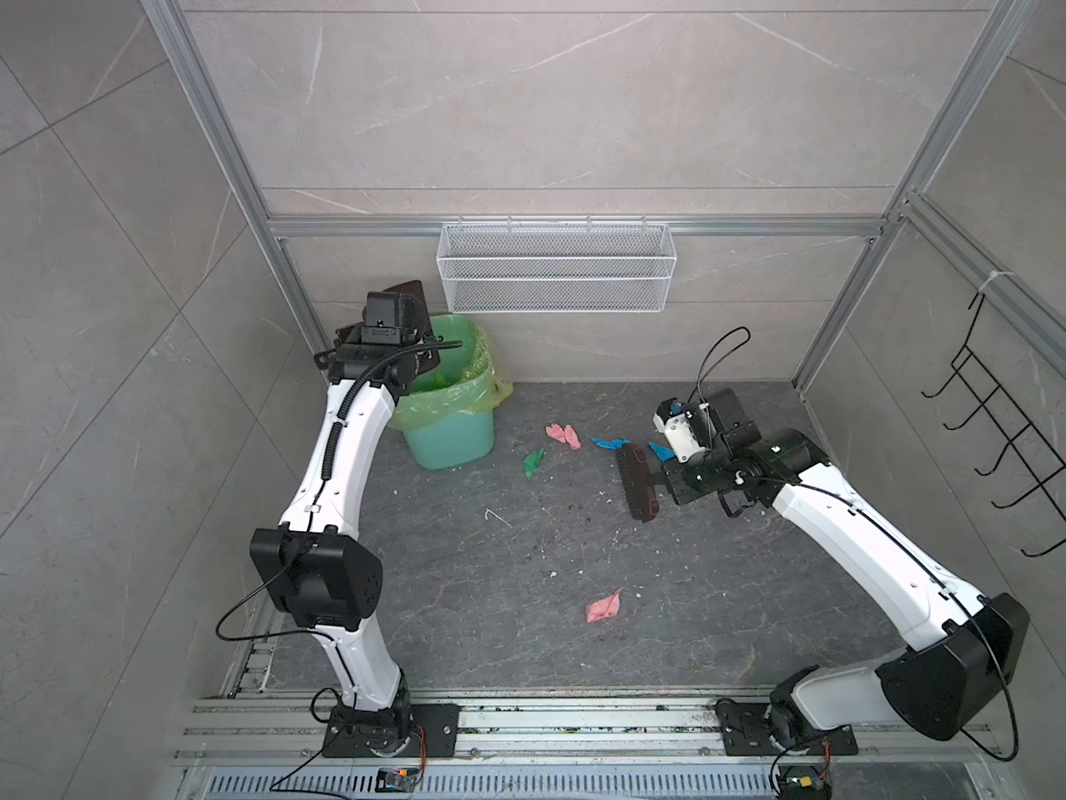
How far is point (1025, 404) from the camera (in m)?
0.699
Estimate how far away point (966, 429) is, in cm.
79.2
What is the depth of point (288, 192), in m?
0.901
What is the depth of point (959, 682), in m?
0.394
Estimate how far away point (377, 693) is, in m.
0.616
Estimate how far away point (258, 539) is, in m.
0.462
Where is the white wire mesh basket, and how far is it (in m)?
(479, 276), 0.955 m
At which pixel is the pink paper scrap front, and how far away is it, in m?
(607, 606), 0.875 m
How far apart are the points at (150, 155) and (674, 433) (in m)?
0.849
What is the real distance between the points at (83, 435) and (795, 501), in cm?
82.7
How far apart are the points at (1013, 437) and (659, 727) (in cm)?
67.4
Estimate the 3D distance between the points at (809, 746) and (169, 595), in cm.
95.9
